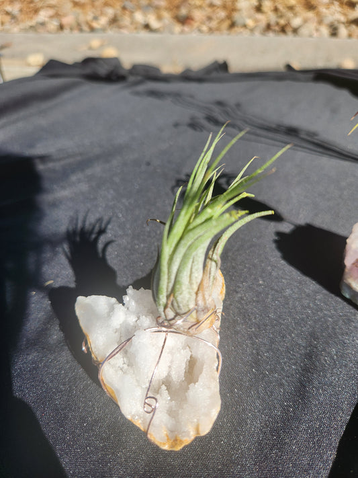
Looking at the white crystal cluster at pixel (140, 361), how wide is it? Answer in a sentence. Measured across, the white crystal cluster at pixel (140, 361) comes to 5.3 cm.
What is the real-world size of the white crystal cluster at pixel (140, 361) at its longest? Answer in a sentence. At its longest, the white crystal cluster at pixel (140, 361) measures roughly 7.8 cm.
